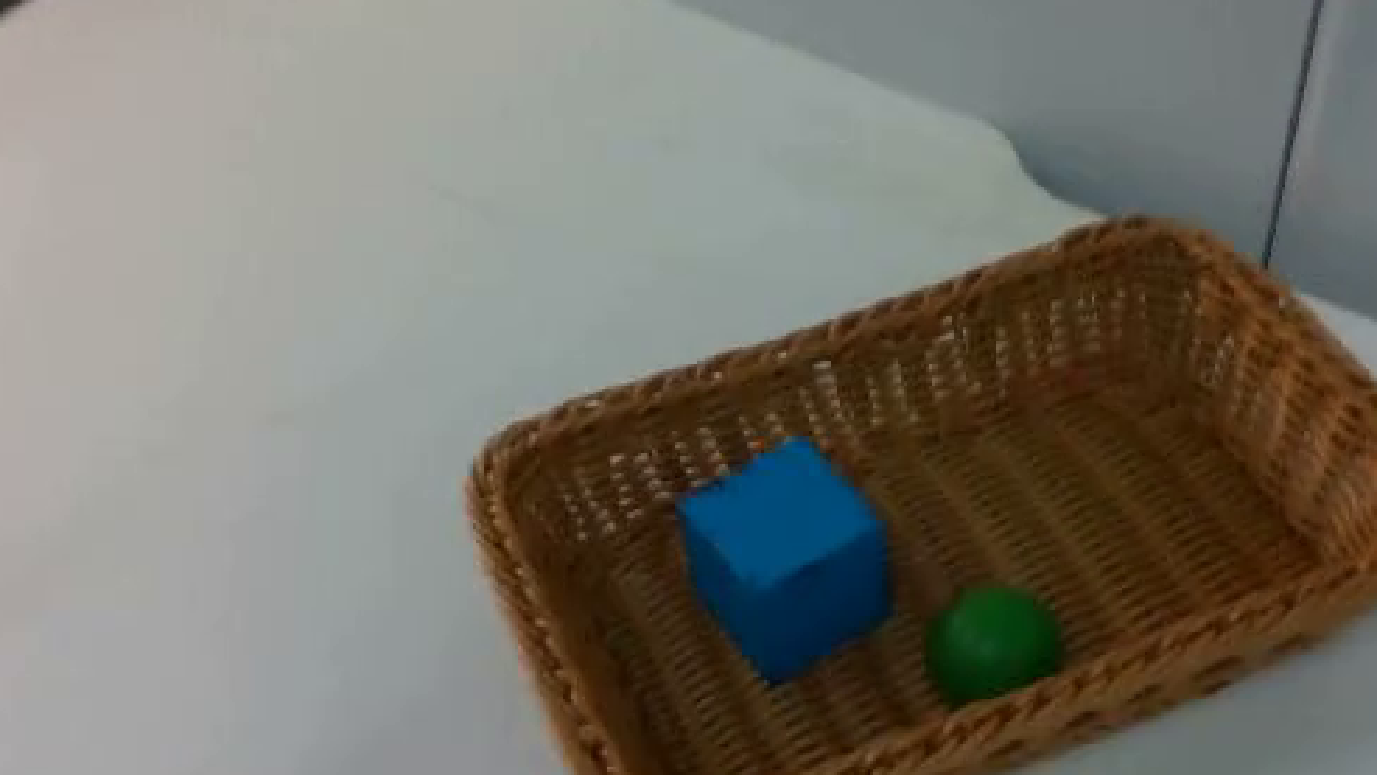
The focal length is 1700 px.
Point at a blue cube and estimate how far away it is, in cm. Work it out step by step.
Pixel: (782, 538)
Edge pixels: (736, 474), (841, 643)
Size in the image = sqrt((841 - 736)^2 + (643 - 474)^2) = 199 px
Actual size: about 6.8 cm
Distance from the camera = focal length * actual size / size in the image = 1700 * 6.8 / 199 = 58.1 cm
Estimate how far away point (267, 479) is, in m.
0.682
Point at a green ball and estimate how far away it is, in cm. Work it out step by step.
Pixel: (994, 642)
Edge pixels: (928, 660), (1053, 618)
Size in the image = sqrt((1053 - 928)^2 + (660 - 618)^2) = 132 px
Actual size: about 4.3 cm
Distance from the camera = focal length * actual size / size in the image = 1700 * 4.3 / 132 = 55.4 cm
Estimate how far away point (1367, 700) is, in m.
0.577
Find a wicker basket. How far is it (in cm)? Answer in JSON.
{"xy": [1112, 421], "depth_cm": 65.5}
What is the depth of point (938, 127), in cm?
79.1
